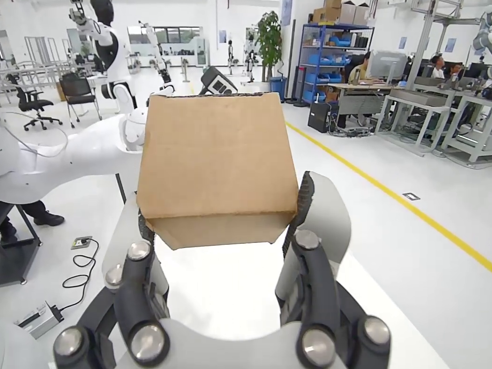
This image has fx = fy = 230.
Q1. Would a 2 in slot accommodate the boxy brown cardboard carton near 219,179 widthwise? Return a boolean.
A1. false

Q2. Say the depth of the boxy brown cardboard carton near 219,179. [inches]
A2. 4.5

